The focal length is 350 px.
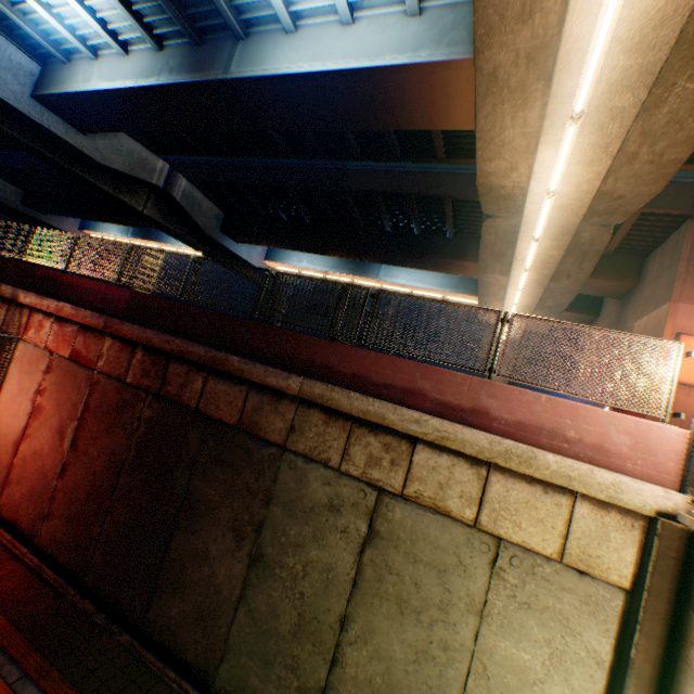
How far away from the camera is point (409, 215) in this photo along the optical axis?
18359mm

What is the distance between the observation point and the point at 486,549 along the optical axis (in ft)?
17.7

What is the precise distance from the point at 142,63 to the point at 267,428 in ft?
44.0

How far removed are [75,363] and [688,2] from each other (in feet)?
45.4

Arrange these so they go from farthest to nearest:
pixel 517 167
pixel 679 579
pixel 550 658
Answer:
pixel 517 167 > pixel 550 658 > pixel 679 579

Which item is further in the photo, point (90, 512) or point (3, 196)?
point (3, 196)

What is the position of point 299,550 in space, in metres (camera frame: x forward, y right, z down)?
(6.43, -0.87, 3.77)

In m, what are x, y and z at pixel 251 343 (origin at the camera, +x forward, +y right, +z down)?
(7.82, -2.16, -0.09)

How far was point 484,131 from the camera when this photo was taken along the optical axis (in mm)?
8289

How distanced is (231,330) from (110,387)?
376cm

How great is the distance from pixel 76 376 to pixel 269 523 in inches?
274

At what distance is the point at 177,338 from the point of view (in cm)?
812

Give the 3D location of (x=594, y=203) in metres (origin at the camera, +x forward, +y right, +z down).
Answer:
(10.07, 7.19, -4.17)

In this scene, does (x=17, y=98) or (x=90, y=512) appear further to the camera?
(x=17, y=98)

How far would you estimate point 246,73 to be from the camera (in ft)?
32.6

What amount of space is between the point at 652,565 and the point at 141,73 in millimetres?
17818

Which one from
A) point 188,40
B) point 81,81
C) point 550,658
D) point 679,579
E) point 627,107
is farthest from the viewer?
point 81,81

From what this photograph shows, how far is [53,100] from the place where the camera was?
46.1 feet

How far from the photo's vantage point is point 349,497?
247 inches

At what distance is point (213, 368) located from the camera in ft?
25.6

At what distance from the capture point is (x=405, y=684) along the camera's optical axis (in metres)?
5.43

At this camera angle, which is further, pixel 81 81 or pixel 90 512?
pixel 81 81

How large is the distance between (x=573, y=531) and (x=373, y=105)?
35.1 ft
